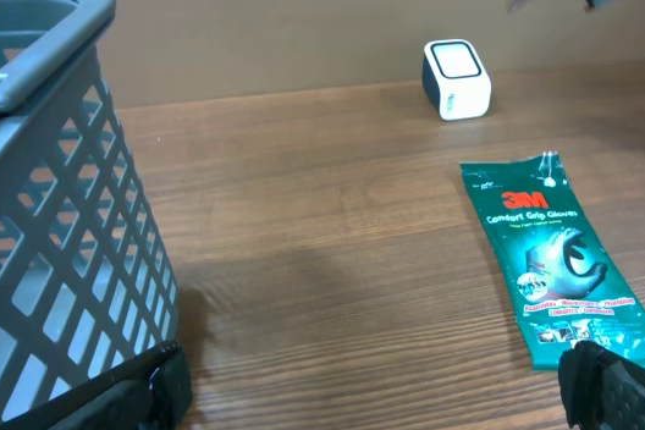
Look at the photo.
7 inches forward along the gripper axis — would that still leave it short of the mint-green packet at pixel 573,299?
Answer:
Yes
how far is the mint-green packet at pixel 573,299 off the gripper centerline, left or right, in inches?
Answer:
7.6 inches right
